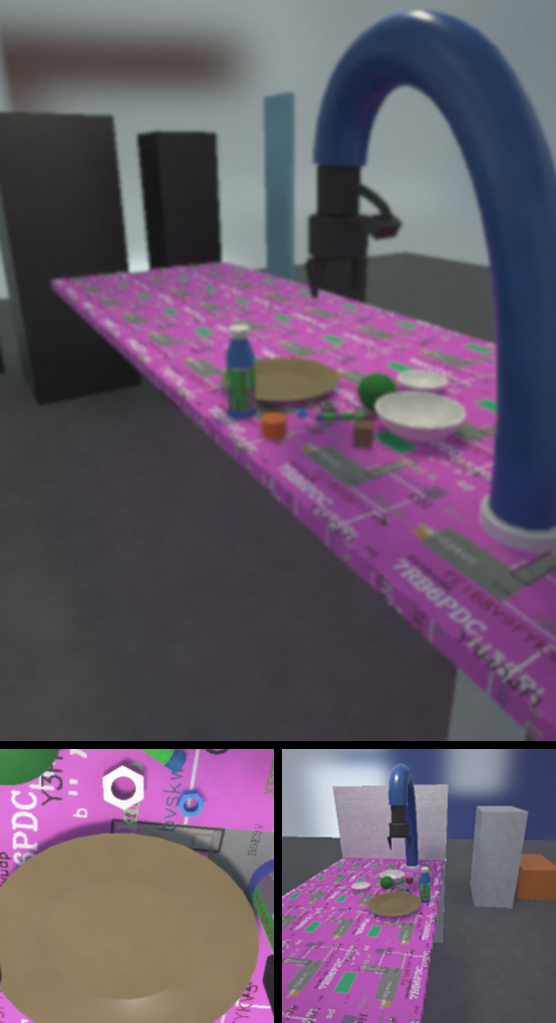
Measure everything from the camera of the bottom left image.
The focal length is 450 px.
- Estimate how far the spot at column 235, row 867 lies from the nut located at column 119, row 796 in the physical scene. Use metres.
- Around 0.103m, point to point.
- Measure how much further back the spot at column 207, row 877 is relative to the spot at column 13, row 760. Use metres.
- It's 0.090m farther away.
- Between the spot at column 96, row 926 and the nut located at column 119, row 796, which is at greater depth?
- It would be the spot at column 96, row 926.
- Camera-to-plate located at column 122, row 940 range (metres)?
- The plate located at column 122, row 940 sits about 0.364m away.
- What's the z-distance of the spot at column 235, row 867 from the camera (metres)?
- Approximately 0.333m.
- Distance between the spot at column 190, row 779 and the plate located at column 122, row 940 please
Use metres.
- Roughly 0.141m.
